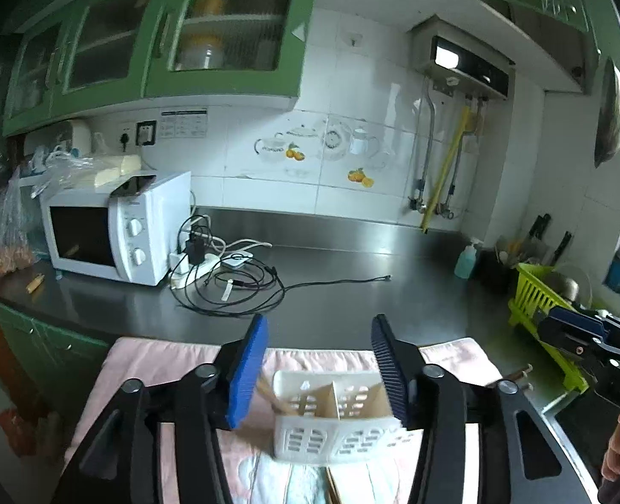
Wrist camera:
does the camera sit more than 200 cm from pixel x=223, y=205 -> Nope
